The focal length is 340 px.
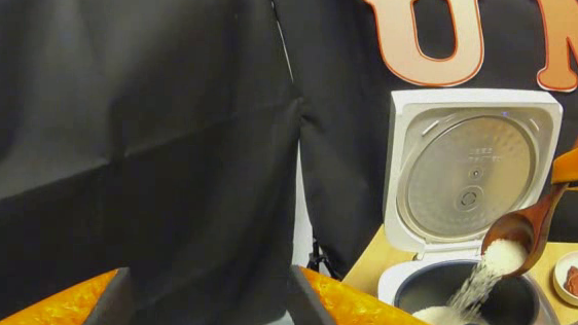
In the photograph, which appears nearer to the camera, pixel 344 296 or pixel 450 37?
pixel 344 296

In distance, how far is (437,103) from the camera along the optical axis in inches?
13.18

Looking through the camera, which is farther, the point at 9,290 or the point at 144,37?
the point at 144,37

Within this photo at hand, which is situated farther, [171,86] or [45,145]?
[171,86]

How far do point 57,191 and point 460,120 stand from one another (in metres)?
0.568

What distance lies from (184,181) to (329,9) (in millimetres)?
695

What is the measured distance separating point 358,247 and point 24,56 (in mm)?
1170

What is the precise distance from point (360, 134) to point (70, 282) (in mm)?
877

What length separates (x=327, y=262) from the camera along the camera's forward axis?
4.219 feet

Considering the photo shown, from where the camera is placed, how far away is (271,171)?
1.008 m

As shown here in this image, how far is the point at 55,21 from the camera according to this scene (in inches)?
14.47

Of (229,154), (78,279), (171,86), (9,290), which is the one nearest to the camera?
(9,290)

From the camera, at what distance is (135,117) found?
0.536 metres

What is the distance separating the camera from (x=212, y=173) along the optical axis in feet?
2.540

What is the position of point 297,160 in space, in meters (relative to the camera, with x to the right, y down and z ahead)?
(0.032, -0.005, 1.150)

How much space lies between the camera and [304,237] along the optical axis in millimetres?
1275

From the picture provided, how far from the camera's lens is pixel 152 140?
583 millimetres

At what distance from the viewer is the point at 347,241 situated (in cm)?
117.4

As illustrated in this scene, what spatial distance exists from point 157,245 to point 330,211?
66.1 centimetres

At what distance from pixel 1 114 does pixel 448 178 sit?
611 millimetres

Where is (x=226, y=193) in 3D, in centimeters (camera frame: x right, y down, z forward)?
(-16.1, 9.4, 84.5)

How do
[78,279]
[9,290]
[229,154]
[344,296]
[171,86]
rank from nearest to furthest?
[344,296], [9,290], [78,279], [171,86], [229,154]

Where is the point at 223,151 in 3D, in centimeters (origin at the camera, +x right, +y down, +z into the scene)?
(-16.1, -3.0, 79.9)
